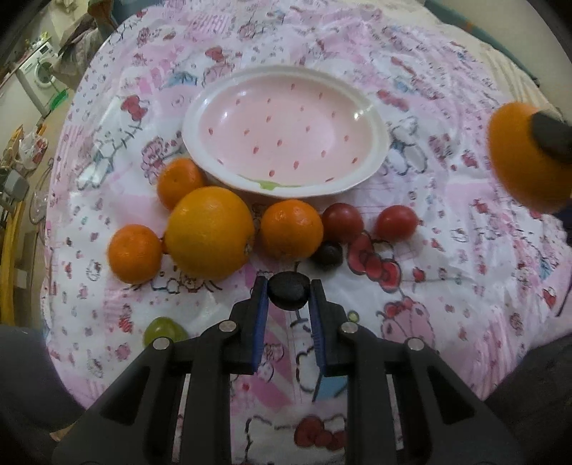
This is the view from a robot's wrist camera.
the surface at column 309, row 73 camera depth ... 9 in
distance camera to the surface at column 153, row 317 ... 5 in
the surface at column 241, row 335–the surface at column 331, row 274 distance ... 4 in
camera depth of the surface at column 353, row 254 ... 6 in
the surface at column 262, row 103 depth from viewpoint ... 9 in
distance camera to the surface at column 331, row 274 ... 6 in
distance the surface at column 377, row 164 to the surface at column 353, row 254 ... 3 in
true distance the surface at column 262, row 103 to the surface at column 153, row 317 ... 9 in
